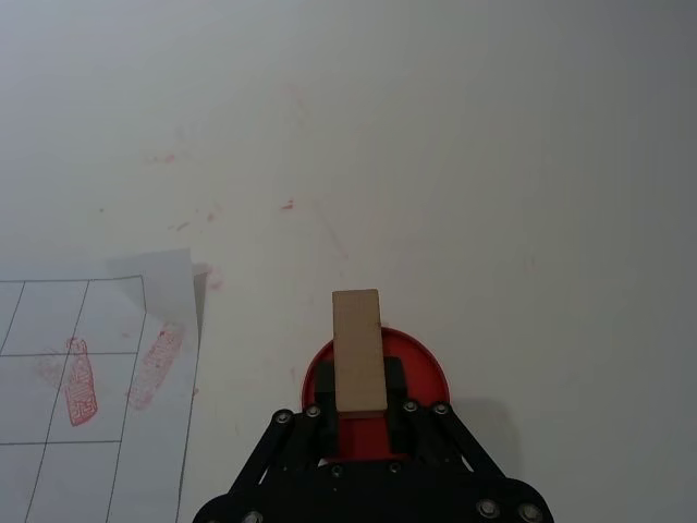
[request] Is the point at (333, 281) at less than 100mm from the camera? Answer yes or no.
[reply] No.
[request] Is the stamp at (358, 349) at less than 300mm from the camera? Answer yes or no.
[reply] Yes.
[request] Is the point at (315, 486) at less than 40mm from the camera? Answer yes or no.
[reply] No.
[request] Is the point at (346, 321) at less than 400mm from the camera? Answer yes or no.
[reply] Yes.
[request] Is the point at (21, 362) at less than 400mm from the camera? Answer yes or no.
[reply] Yes.
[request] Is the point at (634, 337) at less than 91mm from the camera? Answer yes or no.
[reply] No.
